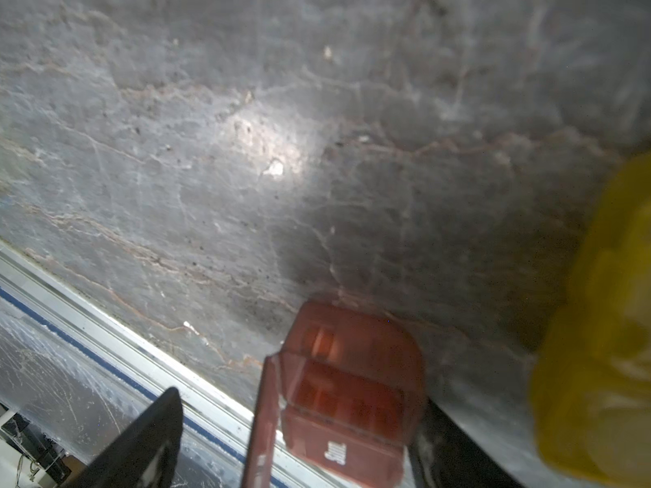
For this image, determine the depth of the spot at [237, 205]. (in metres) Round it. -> 0.08 m.
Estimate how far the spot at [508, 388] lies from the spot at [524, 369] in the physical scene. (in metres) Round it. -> 0.01 m.
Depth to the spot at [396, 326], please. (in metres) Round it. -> 0.09 m.
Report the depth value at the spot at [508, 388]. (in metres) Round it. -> 0.09 m.
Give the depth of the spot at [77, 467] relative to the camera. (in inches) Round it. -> 26 in.
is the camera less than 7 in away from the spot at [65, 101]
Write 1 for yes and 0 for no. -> 1
